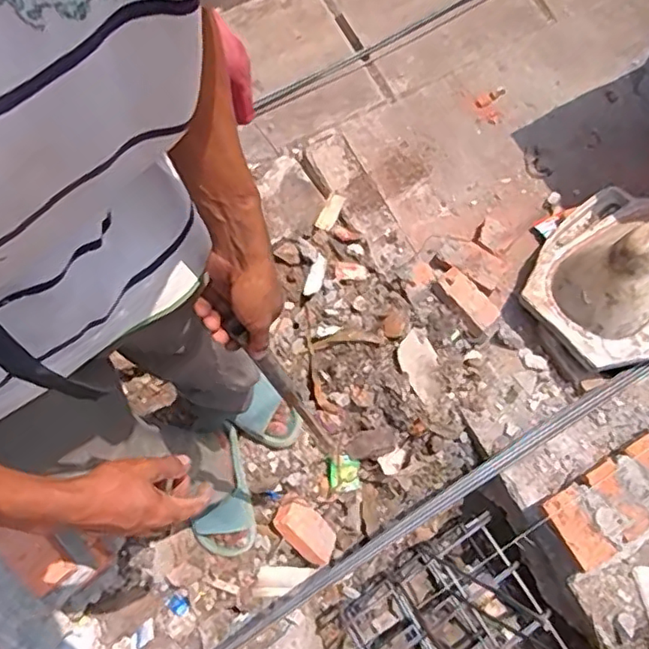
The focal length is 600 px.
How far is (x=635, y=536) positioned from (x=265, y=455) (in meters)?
0.78

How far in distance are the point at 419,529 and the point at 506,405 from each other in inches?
15.05

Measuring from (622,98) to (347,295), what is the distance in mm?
948

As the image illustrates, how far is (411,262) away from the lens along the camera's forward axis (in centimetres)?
144.0

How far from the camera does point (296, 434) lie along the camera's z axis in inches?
52.10

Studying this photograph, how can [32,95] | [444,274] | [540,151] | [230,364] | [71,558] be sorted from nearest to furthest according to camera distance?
[32,95]
[230,364]
[71,558]
[444,274]
[540,151]

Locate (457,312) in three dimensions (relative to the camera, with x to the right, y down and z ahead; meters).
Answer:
(0.305, -0.027, 1.353)

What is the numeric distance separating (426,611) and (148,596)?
2.101 ft

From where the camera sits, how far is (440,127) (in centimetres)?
157.6

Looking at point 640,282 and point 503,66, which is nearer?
point 640,282

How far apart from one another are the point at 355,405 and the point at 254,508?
314 mm

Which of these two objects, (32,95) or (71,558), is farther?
(71,558)

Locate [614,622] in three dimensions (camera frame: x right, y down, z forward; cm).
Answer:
(58.7, 60.2, 114.6)

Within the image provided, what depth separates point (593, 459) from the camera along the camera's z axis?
1.26m

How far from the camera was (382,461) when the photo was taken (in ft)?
4.33

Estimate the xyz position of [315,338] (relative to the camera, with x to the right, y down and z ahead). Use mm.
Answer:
(-18, 32, 1324)

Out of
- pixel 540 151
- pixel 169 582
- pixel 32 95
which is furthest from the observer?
pixel 540 151

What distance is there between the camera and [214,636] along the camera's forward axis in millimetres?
1258

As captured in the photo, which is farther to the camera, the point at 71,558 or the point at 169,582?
the point at 169,582

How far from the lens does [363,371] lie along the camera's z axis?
1.29 m

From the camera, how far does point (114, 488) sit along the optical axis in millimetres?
540

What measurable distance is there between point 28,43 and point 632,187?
152.3cm

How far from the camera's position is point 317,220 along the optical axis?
1.53 meters
